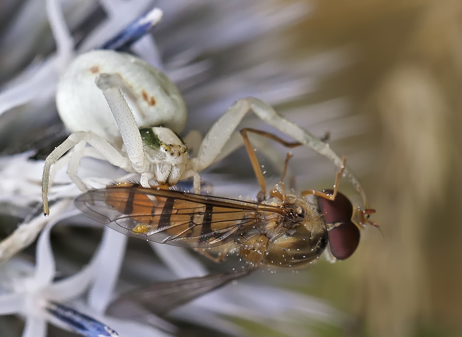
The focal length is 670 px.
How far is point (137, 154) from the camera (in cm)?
2.4
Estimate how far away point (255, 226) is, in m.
0.024
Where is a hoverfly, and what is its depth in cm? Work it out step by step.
Location: (237, 220)
Opposite edges: (77, 206), (375, 225)
Apparent size = √((375 - 77)² + (225 - 206)²) = 299 px
Actual size ≈ 1.1 cm
Depth = focal length × actual size / apparent size = 670 × 1.1 / 299 = 2.5 cm
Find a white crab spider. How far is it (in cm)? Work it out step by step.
Location: (139, 117)
Opposite edges: (58, 108), (360, 186)
Apparent size = √((360 - 58)² + (186 - 108)²) = 312 px
Actual size ≈ 1.2 cm
Depth = focal length × actual size / apparent size = 670 × 1.2 / 312 = 2.6 cm
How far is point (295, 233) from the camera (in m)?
0.024
